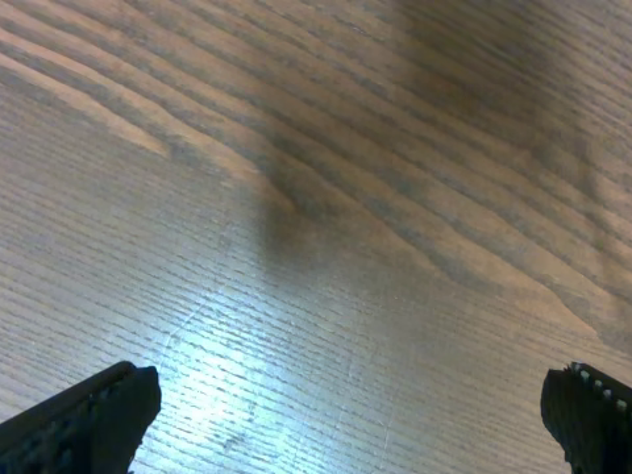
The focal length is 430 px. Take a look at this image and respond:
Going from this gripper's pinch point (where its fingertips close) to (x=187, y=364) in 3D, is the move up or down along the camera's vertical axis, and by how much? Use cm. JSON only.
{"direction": "down", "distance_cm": 2.4}

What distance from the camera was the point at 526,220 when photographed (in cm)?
19.6

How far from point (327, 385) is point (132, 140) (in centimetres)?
14.1

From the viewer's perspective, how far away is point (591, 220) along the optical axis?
196mm

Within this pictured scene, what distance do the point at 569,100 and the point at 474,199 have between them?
6.7 cm

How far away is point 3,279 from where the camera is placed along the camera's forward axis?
0.650 feet

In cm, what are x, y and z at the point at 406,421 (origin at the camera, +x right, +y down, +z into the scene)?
(4.3, 8.8, 20.1)

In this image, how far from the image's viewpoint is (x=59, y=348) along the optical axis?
0.20 m

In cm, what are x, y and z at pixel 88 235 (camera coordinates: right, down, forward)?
(-10.0, -0.1, 19.7)

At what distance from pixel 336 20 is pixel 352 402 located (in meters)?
0.18

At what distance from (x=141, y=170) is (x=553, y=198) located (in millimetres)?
191

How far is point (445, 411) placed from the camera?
200 millimetres

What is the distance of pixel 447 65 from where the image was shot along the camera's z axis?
7.61 inches

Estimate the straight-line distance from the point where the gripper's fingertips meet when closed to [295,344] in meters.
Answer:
0.11

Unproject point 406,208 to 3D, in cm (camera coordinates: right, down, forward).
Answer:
(4.2, -1.3, 19.6)

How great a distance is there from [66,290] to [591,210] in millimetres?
247

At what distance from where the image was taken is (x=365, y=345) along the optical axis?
0.653 ft

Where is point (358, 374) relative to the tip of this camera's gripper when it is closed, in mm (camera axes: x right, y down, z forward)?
(13, 31, 105)

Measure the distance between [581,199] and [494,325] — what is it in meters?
0.07

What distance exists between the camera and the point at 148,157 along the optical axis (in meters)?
0.20

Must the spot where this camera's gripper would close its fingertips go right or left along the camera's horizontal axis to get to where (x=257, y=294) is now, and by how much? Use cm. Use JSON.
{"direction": "left", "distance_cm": 3.4}

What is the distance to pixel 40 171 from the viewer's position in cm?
19.6
